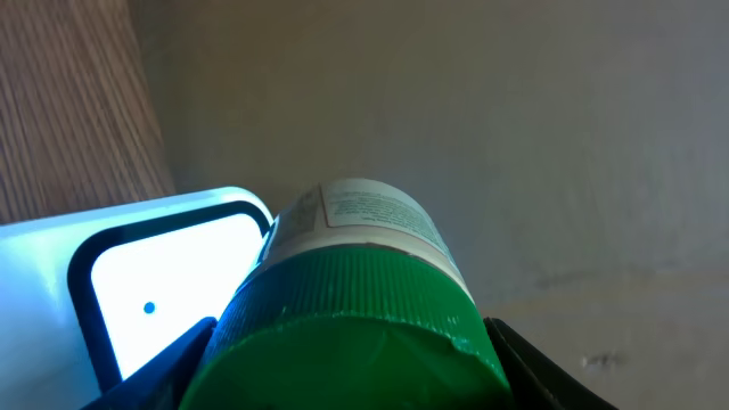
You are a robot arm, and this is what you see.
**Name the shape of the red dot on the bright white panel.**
It's round, but blue, not red

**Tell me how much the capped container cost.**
Can't tell from the photo

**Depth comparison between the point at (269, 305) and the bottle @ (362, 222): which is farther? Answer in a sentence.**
The farther one is the bottle @ (362, 222).

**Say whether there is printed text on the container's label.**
Yes, there is

